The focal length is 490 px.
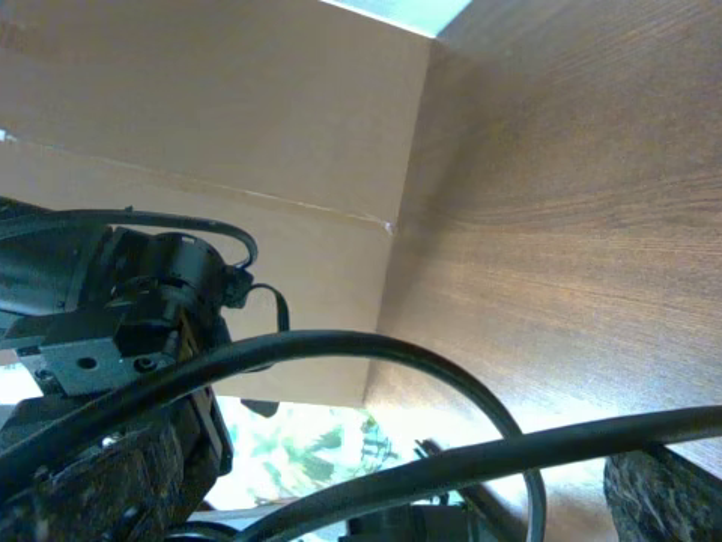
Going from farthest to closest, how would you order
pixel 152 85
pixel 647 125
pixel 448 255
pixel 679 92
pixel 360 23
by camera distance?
pixel 360 23
pixel 152 85
pixel 448 255
pixel 647 125
pixel 679 92

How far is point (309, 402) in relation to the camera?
1040mm

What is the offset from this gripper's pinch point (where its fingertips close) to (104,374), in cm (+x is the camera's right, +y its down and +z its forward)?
(-10.6, 0.5, 10.2)

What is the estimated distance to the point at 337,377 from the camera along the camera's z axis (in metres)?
1.05

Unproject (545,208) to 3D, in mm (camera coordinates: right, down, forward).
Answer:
(208, -70, 537)

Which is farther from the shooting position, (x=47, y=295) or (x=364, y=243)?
(x=364, y=243)

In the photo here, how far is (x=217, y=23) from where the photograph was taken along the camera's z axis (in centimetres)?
95.0

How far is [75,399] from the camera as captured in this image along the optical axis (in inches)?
7.85

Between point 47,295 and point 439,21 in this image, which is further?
point 439,21

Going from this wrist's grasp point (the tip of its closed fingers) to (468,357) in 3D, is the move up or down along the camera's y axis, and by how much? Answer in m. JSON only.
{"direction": "down", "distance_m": 0.081}

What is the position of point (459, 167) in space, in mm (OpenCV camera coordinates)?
(162, -168, 787)

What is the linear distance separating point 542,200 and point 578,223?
0.253 feet

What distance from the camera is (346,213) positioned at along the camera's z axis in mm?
1025

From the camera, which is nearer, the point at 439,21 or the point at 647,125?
the point at 647,125

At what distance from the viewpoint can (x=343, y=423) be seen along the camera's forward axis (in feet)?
8.96

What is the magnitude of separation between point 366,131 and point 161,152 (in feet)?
1.31

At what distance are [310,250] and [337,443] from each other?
6.517 ft

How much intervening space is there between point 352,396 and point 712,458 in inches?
31.85

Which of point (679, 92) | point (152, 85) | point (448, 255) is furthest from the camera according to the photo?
point (152, 85)

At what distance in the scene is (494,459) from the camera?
3.27 inches

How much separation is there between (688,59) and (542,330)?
0.28 meters

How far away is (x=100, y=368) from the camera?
0.638 ft

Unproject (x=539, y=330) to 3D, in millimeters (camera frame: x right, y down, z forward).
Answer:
(190, 63, 507)

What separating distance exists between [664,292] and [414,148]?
0.74 meters

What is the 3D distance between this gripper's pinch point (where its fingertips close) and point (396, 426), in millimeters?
796

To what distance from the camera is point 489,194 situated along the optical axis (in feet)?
2.21

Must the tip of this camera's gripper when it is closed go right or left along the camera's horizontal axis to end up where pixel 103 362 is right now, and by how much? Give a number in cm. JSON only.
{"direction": "left", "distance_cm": 10.5}
